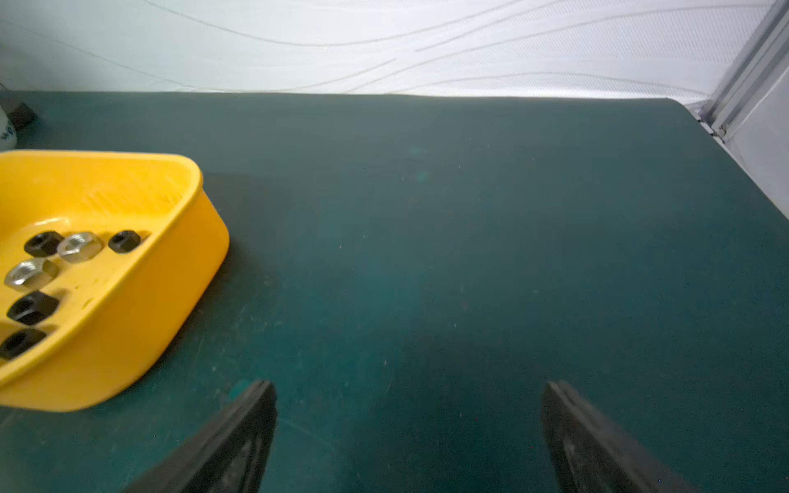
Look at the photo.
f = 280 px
Prompt: How far laterally do the gripper fingers have to travel to be aligned with the silver nut @ (x=78, y=249)?
Response: Left by 27.6 centimetres

Prompt: How distant is the small black nut @ (x=124, y=242) from the gripper fingertips?
Response: ~28.5 centimetres

Prompt: Would the gripper still be short of the silver nut @ (x=78, y=249) after advancing 6.3 centimetres in the direction it points? Return a boolean.
Response: True

